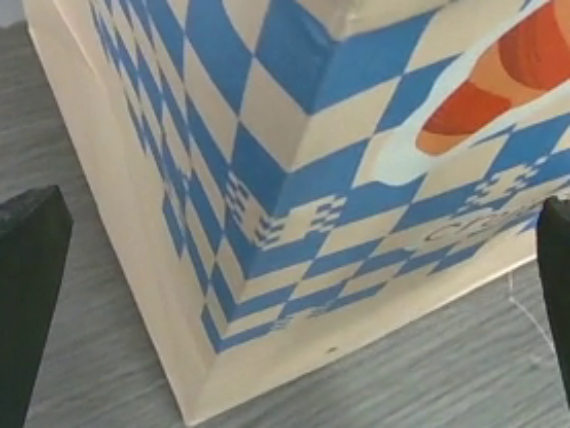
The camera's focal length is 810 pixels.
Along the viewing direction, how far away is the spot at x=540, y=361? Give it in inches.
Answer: Approximately 10.9 inches.
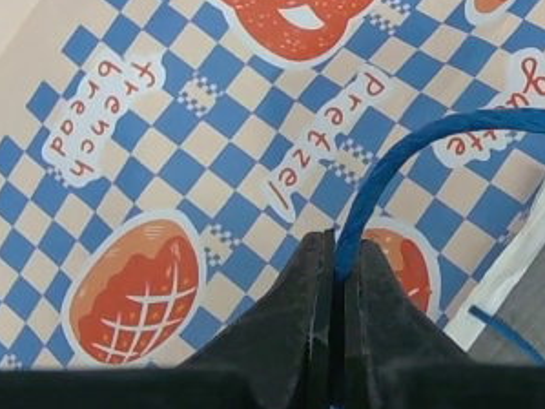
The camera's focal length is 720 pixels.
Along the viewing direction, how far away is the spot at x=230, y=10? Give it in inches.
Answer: Approximately 9.7 inches.
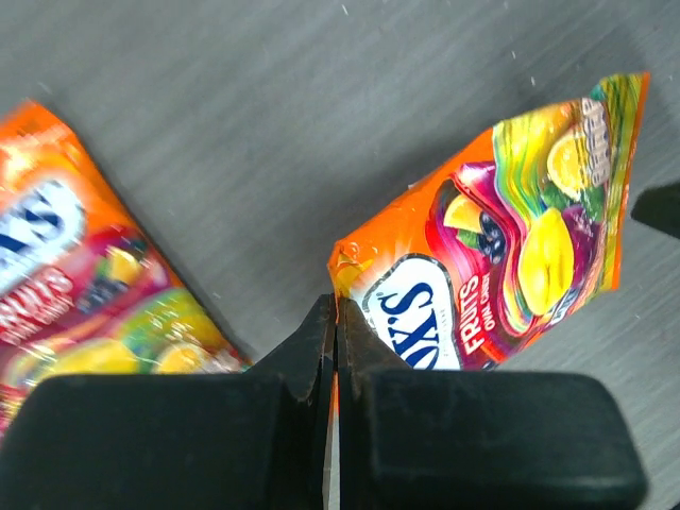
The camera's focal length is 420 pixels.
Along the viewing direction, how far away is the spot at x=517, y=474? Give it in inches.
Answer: Approximately 1.2 inches.
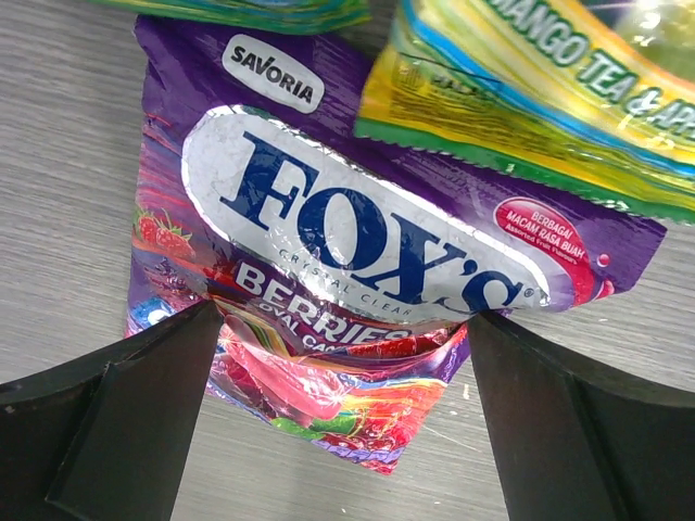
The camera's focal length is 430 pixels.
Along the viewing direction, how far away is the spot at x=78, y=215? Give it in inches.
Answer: Approximately 5.9 inches.
